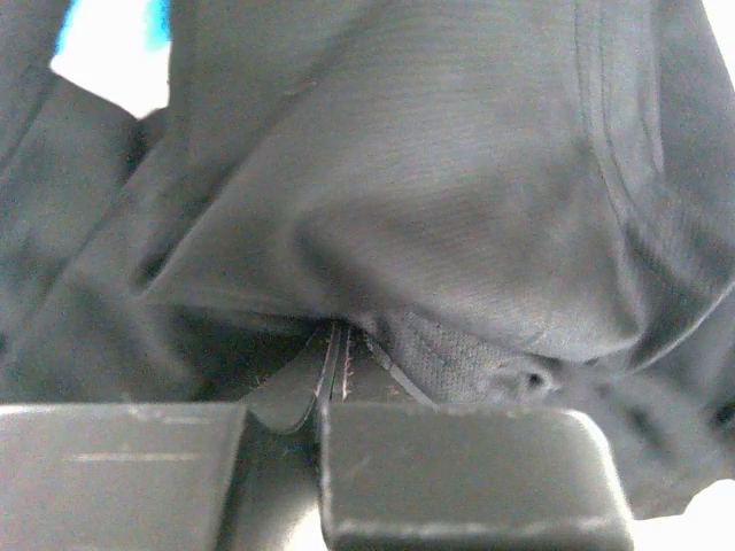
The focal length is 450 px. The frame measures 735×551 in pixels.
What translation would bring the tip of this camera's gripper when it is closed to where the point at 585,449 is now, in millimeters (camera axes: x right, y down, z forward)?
(22, -5, -117)

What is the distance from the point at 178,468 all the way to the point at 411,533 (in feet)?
0.054

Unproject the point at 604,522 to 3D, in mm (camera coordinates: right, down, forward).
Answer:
(16, 16, 29)

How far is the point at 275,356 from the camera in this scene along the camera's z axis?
145 millimetres

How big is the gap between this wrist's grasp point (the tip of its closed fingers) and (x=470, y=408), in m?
0.116

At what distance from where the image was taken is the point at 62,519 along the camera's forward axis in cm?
2.9

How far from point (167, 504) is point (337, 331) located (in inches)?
3.97

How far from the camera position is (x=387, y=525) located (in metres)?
0.029

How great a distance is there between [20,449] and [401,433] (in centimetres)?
2.8

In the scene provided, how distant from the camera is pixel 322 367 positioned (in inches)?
3.96

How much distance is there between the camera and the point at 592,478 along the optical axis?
31mm

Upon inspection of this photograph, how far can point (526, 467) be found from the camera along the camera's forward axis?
0.031 meters

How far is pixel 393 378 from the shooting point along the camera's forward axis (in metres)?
0.095

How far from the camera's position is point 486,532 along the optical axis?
2.9 centimetres

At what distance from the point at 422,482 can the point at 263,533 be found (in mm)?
27

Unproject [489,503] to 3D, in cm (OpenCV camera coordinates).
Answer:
(0.9, 1.5, 3.0)

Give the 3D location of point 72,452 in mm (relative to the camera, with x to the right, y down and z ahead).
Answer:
(-21, 13, 32)

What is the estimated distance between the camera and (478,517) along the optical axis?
2.9cm

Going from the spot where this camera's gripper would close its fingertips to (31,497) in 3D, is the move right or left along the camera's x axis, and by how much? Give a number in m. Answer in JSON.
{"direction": "left", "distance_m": 0.017}
